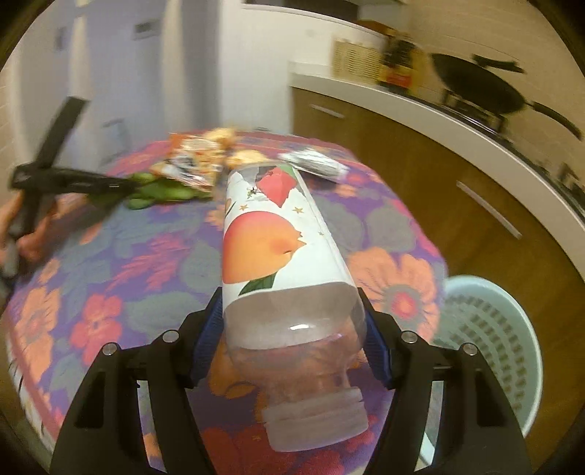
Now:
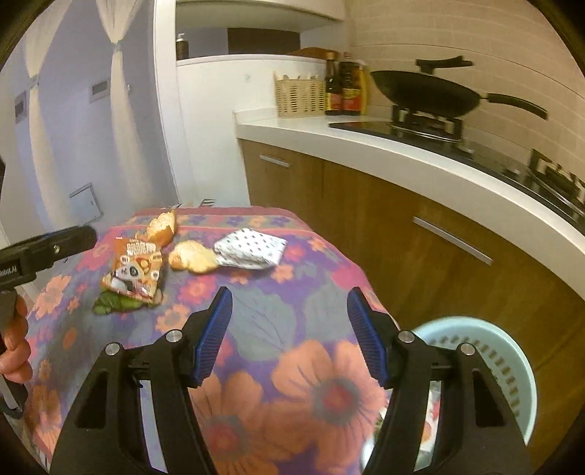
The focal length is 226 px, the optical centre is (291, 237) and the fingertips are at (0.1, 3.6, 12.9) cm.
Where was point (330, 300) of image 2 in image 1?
[391, 220]
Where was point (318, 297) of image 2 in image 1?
[381, 215]
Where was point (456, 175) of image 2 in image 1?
[504, 152]
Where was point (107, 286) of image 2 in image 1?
[157, 172]
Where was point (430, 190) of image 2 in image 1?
[477, 159]
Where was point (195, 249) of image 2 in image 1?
[256, 158]
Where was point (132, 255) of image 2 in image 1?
[190, 149]
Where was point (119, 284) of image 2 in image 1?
[172, 170]
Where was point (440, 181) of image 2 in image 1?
[491, 154]
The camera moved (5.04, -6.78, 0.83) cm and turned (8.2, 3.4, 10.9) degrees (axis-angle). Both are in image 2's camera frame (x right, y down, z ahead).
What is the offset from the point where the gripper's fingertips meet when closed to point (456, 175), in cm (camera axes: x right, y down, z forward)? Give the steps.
Match in image 1: (504, 152)
Lens distortion: too large to triangulate
Depth ≈ 22.7 cm
Right of the camera ≈ 21.5 cm
Down from the camera ≈ -8.1 cm
From the fingertips = (right, down, depth) − fingertips = (21.5, -8.1, 22.7) − (0.1, 3.6, 12.9) = (21.4, -11.7, 9.8) cm
If I closed now, would that point be between the fingertips? no
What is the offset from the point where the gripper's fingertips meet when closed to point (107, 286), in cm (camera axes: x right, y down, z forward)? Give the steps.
Match in image 1: (157, 172)
Lens distortion: too large to triangulate
Depth ≈ 19.3 cm
Right of the camera ≈ -21.4 cm
Down from the camera ≈ 5.7 cm
From the fingertips = (right, down, depth) − fingertips = (-21.4, 5.7, 19.3) − (0.1, 3.6, 12.9) = (-21.5, 2.1, 6.4) cm
If I closed now, would that point be between the fingertips? no
